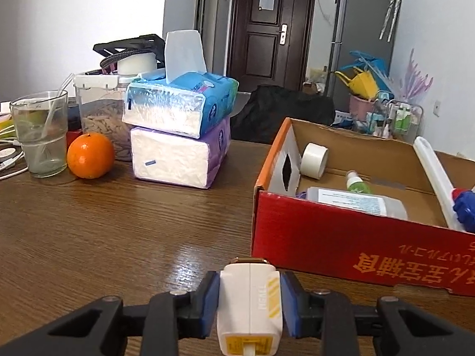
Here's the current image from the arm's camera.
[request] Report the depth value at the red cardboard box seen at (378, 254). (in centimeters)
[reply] 23.3 centimeters
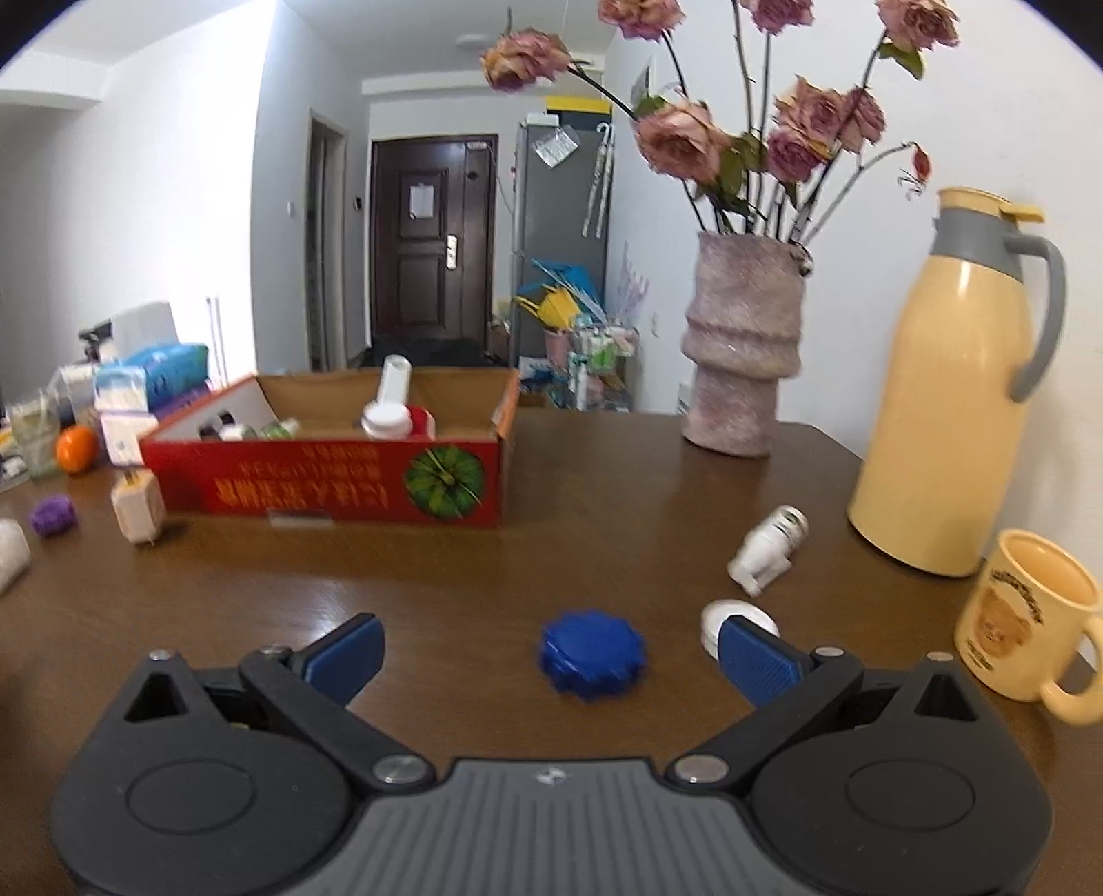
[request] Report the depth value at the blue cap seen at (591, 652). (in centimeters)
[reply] 24.5 centimeters
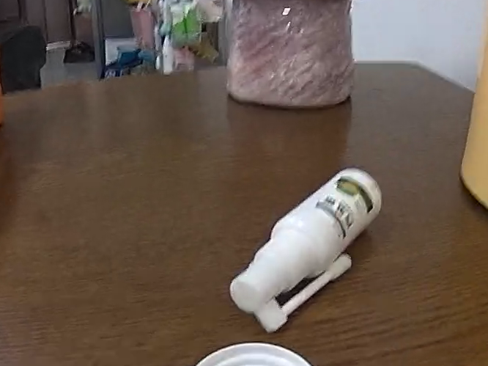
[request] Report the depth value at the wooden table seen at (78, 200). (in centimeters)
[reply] 30.0 centimeters
